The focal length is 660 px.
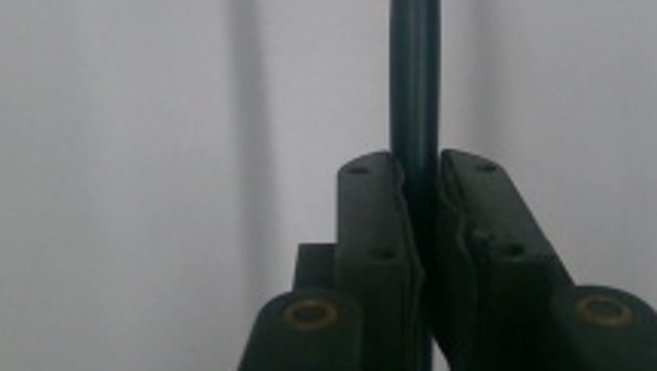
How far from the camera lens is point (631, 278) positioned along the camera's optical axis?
170mm

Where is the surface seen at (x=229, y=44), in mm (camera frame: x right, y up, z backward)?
(-26, 38, -177)

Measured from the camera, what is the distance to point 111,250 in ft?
0.564

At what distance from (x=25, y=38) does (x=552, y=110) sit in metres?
0.142

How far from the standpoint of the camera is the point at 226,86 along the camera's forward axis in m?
0.176

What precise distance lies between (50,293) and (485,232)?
0.426 feet

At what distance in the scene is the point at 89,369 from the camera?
6.66 inches

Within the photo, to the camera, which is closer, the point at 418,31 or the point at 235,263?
the point at 418,31

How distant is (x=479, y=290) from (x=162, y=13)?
0.439ft

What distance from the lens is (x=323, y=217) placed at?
0.564ft

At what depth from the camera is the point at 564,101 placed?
175 millimetres

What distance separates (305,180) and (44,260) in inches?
2.73

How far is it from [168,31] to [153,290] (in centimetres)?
6.8

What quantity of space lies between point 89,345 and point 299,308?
118 millimetres

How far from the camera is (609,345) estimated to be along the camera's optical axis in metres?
0.062

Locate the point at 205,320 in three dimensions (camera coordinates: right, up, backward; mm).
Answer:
(-31, -34, -170)

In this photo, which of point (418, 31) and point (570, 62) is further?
point (570, 62)

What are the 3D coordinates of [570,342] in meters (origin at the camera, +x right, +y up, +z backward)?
(0.024, -0.015, -0.064)

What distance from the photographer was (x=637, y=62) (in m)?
0.176

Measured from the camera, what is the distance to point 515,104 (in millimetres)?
175

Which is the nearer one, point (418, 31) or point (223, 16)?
point (418, 31)
